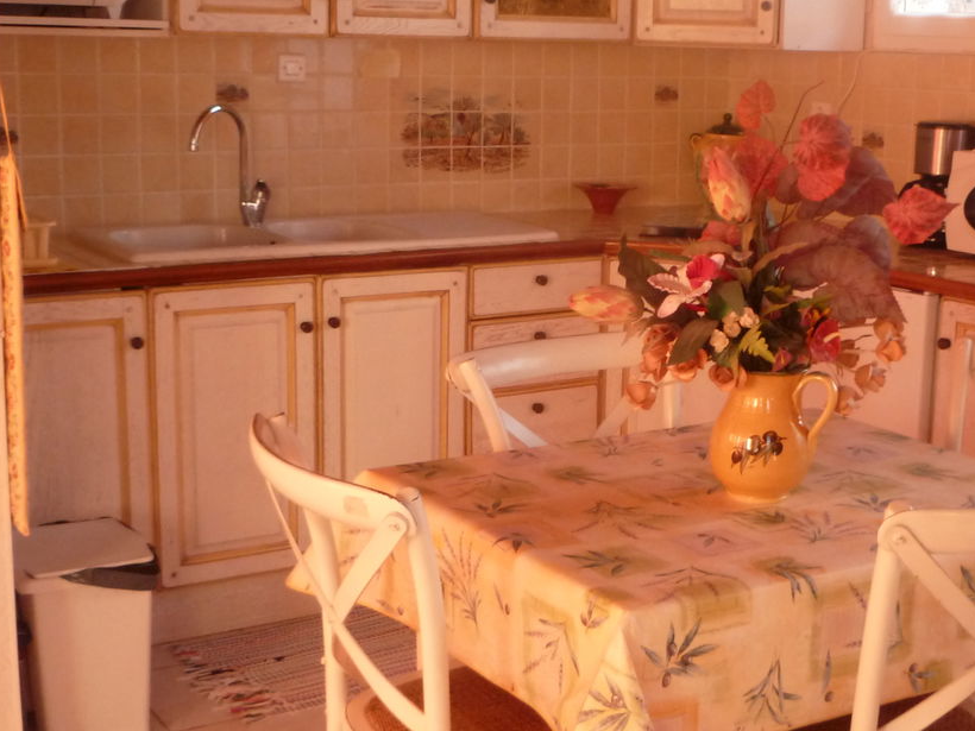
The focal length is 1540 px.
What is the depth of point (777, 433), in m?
2.19
